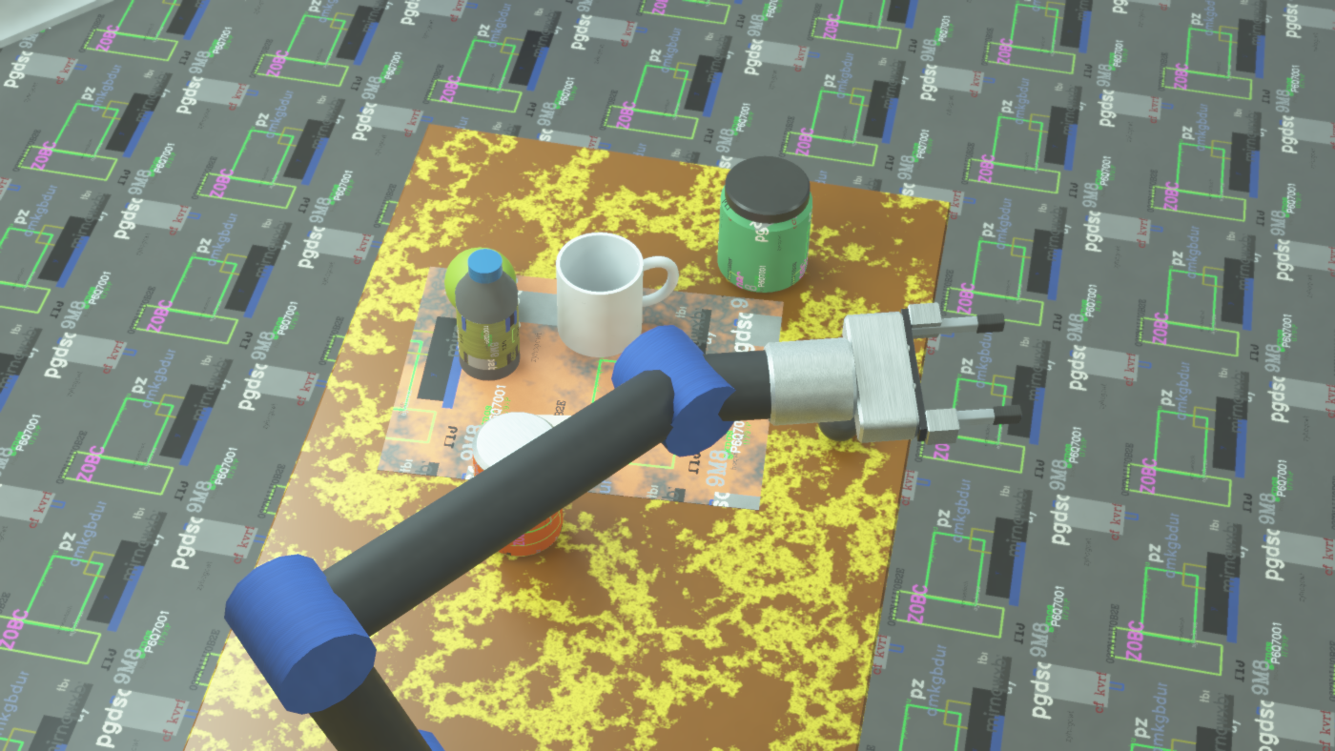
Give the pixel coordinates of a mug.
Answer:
(605, 293)

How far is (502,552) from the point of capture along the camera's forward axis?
204.9cm

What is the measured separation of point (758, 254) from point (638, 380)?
17.41 inches

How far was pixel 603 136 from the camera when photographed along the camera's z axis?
3701mm

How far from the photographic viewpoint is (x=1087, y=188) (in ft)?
11.97

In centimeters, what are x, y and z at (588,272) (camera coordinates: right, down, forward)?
(-7.3, -9.6, 223.1)

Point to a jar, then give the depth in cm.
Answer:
[765, 224], 220.2 cm

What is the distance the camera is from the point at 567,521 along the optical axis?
6.828 feet

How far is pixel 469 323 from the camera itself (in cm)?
213.6

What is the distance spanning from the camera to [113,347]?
3.39m

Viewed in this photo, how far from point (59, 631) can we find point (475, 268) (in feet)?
3.95

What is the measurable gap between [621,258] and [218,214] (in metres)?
1.50

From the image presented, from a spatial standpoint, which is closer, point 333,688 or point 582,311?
point 333,688

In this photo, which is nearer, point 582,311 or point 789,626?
point 789,626

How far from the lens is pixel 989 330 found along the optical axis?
1.89 metres

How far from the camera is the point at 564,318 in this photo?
219.6 cm

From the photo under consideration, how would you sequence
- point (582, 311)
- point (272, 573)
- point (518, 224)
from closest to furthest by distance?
point (272, 573) → point (582, 311) → point (518, 224)

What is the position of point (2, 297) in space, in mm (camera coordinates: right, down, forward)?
(-949, -111, 3447)

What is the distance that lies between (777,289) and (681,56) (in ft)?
5.34
